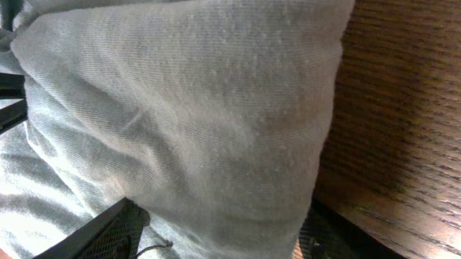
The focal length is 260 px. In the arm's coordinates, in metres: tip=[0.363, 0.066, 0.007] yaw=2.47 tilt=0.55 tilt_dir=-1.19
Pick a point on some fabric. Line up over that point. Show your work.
Fabric: at (176, 60)
Where the gripper would land: (219, 208)
Offset right in the image ≈ -0.007 m
Offset up in the image ≈ 0.053 m
Image right, in the arm's axes = (cos(yaw), sin(yaw)) = (cos(2.47), sin(2.47)) = (-0.783, 0.622)
Image up, in the arm's axes = (-sin(yaw), cos(yaw)) = (-0.622, -0.783)
Move = offset right × image right + offset up × image up = -0.007 × (-0.783, 0.622) + 0.053 × (-0.622, -0.783) = (-0.027, -0.046) m
Target = tip + move = (0.363, 0.066) + (-0.027, -0.046) = (0.336, 0.020) m
Length of the move = √((-0.027)² + (-0.046)²) = 0.053 m
Already lined up (within 0.02 m)? 0.053 ≥ 0.02, so no
